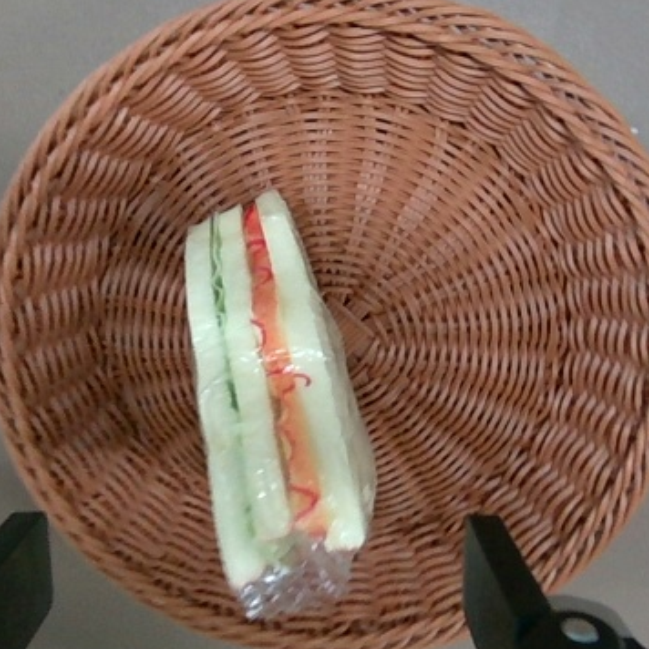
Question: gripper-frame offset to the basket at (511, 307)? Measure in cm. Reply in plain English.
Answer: I'd say 10.2 cm right, 2.2 cm up and 16.3 cm forward.

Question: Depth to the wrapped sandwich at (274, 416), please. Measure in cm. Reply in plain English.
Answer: Looks like 25.0 cm.

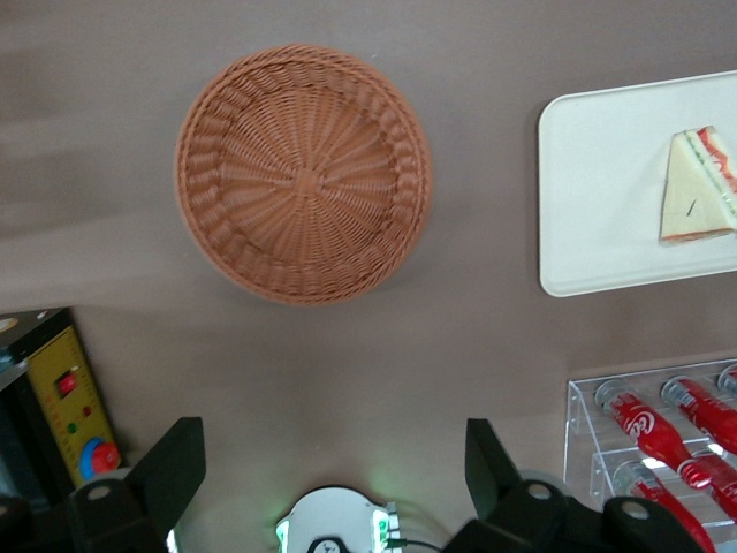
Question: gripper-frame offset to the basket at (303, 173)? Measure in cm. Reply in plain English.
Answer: I'd say 6.9 cm left, 12.0 cm up and 40.7 cm forward.

